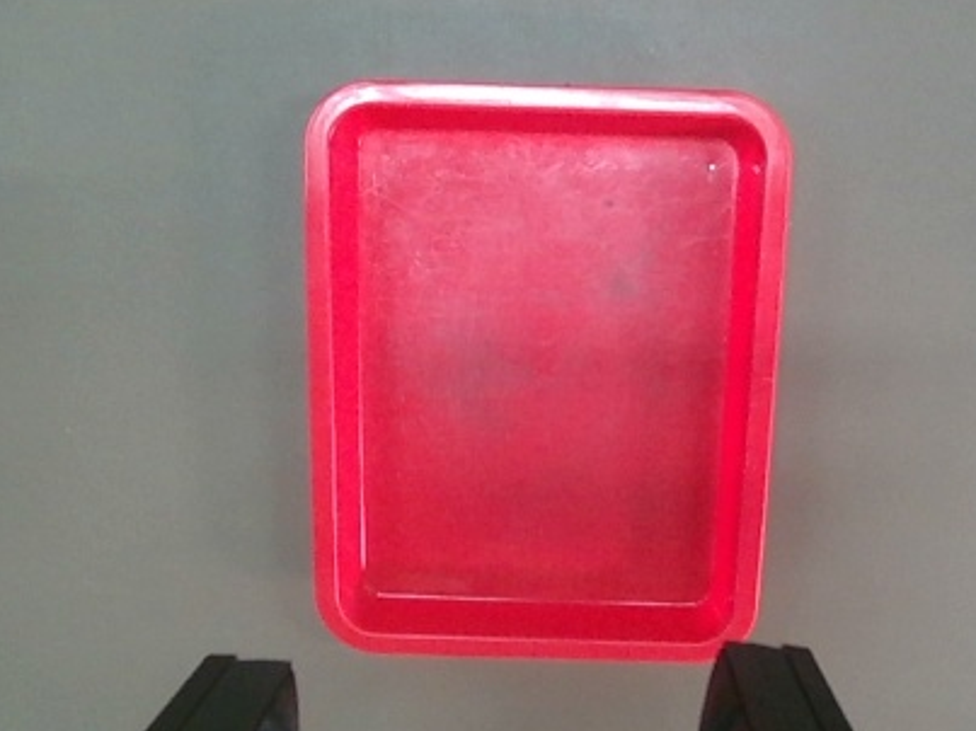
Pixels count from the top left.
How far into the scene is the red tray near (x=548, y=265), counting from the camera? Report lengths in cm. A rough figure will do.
about 55 centimeters
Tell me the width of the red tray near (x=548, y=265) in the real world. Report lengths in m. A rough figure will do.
about 0.26 meters
